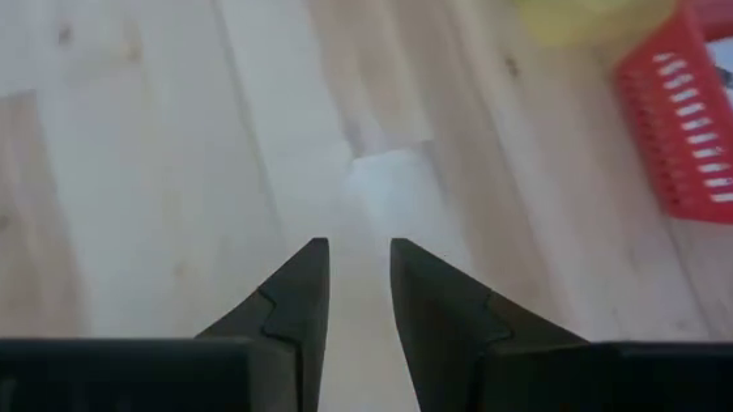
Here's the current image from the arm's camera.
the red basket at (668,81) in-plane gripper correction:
Right 152 millimeters, then up 30 millimeters.
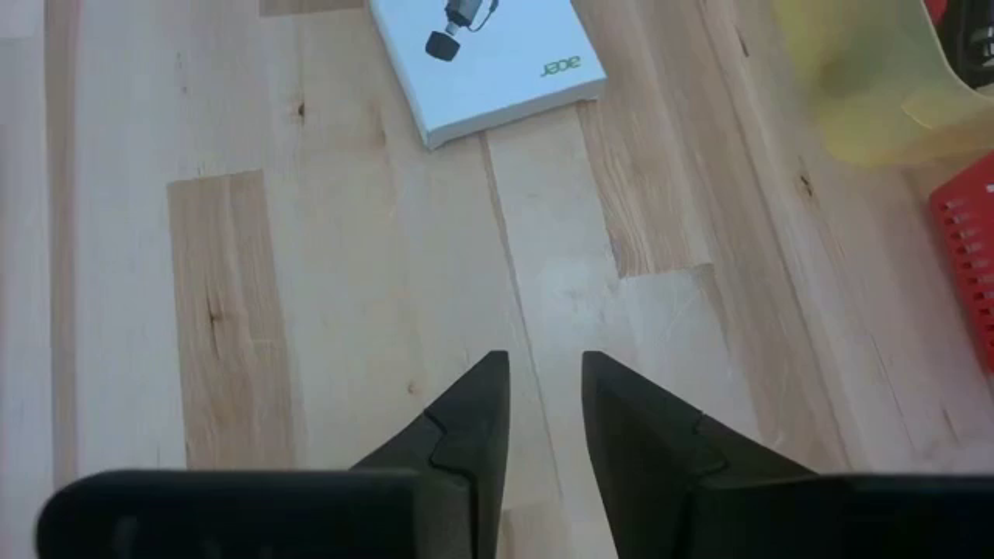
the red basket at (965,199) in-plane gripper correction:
Right 188 millimeters, then up 14 millimeters.
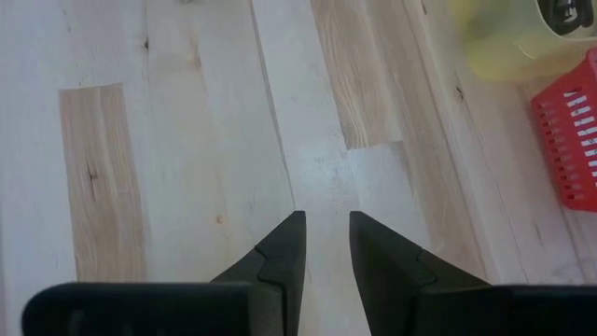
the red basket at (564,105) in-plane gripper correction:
Right 170 millimeters, then up 25 millimeters.
